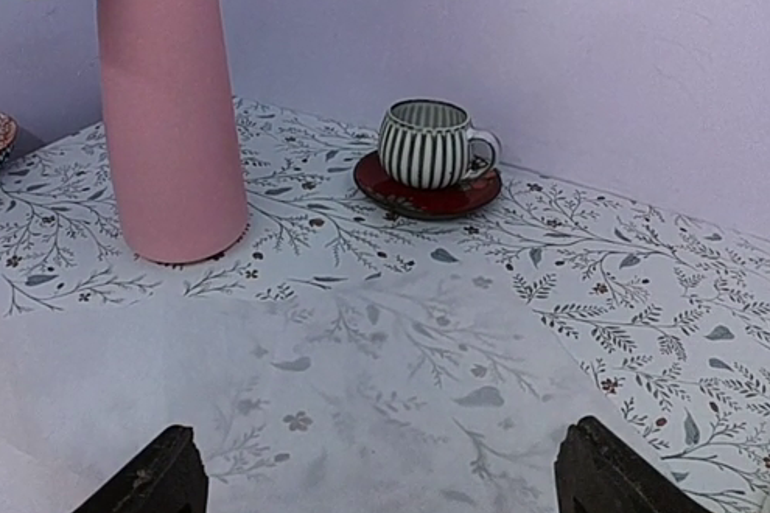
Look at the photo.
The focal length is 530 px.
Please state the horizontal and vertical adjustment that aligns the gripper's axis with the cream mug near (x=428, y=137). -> right: 5.4cm, down: 9.1cm
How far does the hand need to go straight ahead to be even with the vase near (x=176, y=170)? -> 30.1cm
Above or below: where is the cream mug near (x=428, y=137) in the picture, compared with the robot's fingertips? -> above
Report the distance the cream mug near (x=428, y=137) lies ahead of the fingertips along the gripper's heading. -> 42.0cm
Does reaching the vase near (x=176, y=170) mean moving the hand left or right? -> left
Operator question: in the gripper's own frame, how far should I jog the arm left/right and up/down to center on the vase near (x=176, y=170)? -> left: 15.5cm, down: 7.3cm
